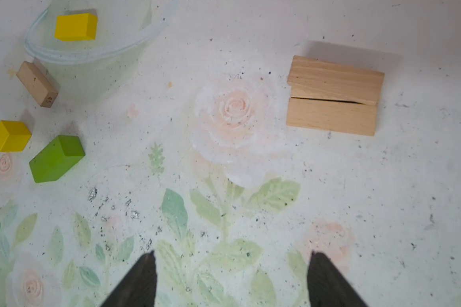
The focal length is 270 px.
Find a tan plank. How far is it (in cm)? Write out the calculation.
Location: (335, 116)
Endpoints: (288, 110), (375, 121)
Span in the image = √((375 - 288)² + (121 - 110)²) = 88 px
Physical span ≈ 7.4 cm
Depth = focal length × physical span / span in the image = 270 × 7.4 / 88 = 22.7 cm
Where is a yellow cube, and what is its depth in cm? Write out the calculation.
Location: (10, 137)
Endpoints: (11, 121), (11, 151)
Span in the image = 151 - 121 = 30 px
Physical span ≈ 4.1 cm
Depth = focal length × physical span / span in the image = 270 × 4.1 / 30 = 36.9 cm
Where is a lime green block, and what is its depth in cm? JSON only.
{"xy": [61, 154], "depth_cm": 32.8}
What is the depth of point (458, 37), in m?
0.222
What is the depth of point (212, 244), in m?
0.280
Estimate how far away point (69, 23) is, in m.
0.366
